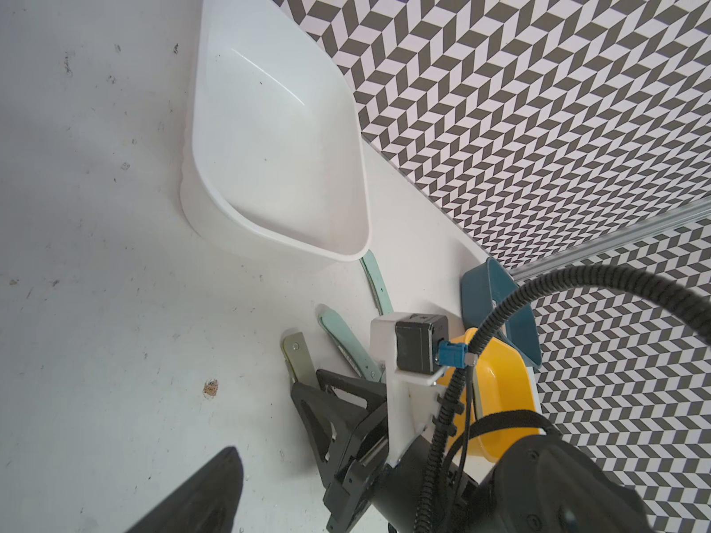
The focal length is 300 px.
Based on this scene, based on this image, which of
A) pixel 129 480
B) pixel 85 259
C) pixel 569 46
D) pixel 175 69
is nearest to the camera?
pixel 129 480

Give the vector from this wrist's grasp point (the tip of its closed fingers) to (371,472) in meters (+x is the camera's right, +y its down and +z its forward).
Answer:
(0.003, 0.067, 0.091)

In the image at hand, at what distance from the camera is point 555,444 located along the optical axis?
0.138 m

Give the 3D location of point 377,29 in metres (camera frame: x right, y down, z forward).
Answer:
(0.031, -0.282, 0.399)

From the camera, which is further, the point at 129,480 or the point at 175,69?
the point at 175,69

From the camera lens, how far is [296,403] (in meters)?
0.256

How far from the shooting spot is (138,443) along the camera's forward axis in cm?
18.5

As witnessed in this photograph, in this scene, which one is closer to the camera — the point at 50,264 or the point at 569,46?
the point at 50,264

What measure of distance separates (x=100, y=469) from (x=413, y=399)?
7.25 inches

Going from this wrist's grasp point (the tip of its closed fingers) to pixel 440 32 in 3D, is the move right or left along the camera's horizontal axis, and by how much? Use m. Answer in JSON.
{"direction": "right", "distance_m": 0.106}

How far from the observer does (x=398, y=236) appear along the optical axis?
481mm

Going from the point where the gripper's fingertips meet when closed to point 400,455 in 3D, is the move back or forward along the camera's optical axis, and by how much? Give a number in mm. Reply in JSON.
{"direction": "forward", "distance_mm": 97}

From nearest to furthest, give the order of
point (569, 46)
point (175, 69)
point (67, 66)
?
point (67, 66), point (175, 69), point (569, 46)

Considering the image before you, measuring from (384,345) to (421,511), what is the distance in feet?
0.317

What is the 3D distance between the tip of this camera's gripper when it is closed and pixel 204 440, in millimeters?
170

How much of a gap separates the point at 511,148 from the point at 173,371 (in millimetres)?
598

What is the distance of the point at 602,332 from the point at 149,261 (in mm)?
969

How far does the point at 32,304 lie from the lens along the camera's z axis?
0.178m

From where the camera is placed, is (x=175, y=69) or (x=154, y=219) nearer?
(x=154, y=219)

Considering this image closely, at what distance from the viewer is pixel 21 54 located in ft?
0.721

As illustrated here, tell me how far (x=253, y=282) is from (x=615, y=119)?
24.69 inches

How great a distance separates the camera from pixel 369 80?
0.448 metres

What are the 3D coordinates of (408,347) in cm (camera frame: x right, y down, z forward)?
(3.4, 4.8, 18.3)

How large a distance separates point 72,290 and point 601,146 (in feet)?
2.454

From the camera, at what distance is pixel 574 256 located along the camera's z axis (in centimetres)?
82.0

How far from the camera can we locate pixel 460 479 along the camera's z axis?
0.173m

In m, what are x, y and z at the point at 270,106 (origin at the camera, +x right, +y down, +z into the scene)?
(-0.095, -0.171, 0.364)
